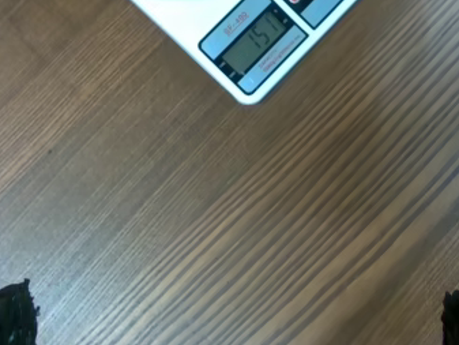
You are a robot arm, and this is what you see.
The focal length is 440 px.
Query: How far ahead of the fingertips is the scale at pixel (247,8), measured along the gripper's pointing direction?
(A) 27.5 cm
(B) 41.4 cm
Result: A
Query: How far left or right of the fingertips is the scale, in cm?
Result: 0.3 cm to the left
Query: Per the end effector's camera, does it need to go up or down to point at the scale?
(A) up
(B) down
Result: A
